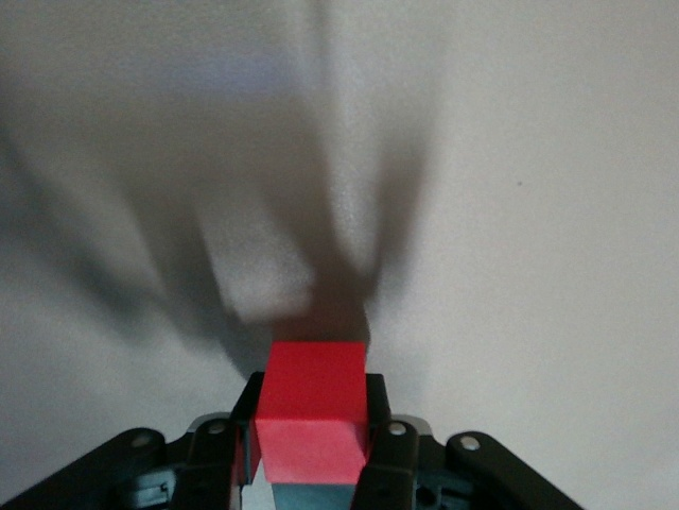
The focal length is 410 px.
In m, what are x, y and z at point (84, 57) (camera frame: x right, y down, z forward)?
(-0.061, -0.048, 0.096)

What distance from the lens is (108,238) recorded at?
0.398 feet

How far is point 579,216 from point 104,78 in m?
0.15

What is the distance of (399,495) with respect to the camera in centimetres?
8.5

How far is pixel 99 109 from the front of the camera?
4.04 inches

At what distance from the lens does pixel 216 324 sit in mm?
145

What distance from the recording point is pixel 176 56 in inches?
3.90

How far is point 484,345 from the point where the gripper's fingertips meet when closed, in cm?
7.5

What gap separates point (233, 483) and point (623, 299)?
0.17 metres

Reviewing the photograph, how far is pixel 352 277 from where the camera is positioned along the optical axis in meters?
0.14

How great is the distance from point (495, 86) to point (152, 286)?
121 mm

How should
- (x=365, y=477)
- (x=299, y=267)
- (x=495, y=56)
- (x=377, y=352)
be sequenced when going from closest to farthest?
(x=365, y=477) < (x=495, y=56) < (x=299, y=267) < (x=377, y=352)

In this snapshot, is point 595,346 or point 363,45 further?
point 595,346

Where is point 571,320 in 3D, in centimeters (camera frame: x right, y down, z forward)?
(9.7, 2.6, 17.3)

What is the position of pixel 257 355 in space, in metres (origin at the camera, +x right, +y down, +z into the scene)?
(-0.032, 0.036, 0.156)

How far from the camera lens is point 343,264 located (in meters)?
0.14

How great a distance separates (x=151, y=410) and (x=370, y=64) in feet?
0.49

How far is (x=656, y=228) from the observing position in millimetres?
153

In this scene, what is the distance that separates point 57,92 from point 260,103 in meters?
0.05

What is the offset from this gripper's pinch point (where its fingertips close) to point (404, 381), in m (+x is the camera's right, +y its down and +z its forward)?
(0.037, -0.009, 0.013)

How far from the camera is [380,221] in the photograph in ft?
0.44

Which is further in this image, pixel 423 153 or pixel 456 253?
pixel 456 253

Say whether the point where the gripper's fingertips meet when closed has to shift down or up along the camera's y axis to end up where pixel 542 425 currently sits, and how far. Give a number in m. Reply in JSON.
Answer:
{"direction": "down", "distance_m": 0.025}

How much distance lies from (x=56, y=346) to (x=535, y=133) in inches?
6.75

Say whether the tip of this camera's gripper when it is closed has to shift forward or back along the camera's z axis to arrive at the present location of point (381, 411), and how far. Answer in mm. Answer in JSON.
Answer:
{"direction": "back", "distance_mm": 34}

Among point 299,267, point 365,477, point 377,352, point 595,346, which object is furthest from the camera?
point 595,346

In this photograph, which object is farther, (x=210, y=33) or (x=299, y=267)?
(x=299, y=267)
